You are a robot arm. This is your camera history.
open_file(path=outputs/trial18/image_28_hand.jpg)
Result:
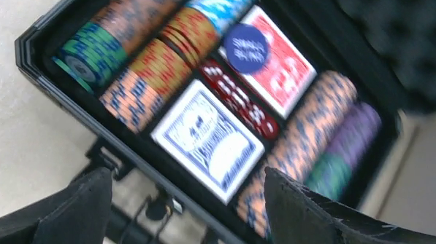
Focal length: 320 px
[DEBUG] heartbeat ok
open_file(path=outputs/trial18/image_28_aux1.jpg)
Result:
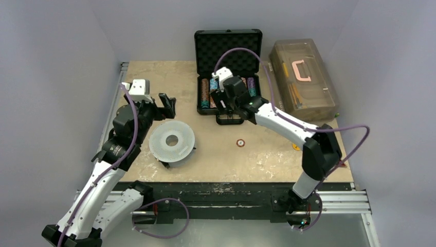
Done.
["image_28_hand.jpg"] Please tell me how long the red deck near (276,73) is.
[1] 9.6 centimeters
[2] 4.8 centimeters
1
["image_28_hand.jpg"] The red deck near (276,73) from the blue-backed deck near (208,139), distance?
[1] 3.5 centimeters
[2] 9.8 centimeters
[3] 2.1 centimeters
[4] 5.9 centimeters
2
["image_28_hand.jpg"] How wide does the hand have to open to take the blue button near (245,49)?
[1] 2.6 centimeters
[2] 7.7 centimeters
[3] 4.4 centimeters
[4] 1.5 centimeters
3
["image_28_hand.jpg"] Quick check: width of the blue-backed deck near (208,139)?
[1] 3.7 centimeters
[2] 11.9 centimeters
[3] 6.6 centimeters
3
